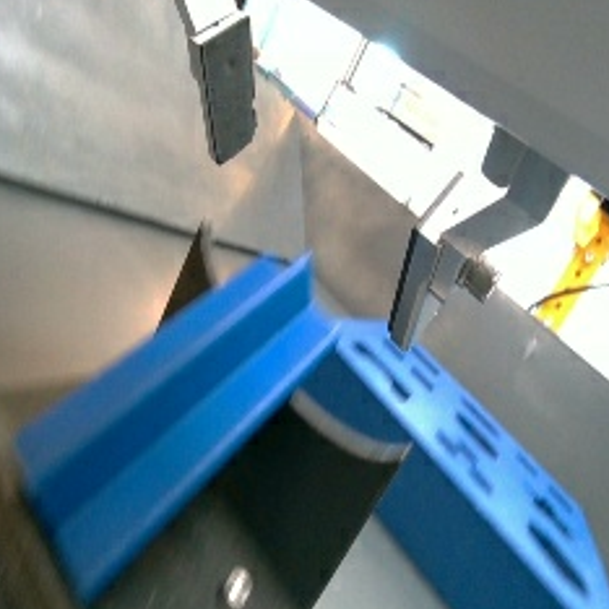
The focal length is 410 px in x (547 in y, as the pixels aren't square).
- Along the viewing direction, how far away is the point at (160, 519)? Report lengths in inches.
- roughly 4.3 inches
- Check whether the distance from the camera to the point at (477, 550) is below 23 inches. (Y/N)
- Y
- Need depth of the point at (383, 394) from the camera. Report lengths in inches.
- roughly 10.6 inches
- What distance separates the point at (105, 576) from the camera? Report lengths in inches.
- roughly 3.9 inches
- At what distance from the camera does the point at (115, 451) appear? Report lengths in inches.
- roughly 4.3 inches
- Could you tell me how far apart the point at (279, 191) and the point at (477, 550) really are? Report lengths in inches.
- roughly 17.5 inches
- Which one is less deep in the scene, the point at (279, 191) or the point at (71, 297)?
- the point at (71, 297)
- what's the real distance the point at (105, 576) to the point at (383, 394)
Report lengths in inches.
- roughly 7.8 inches
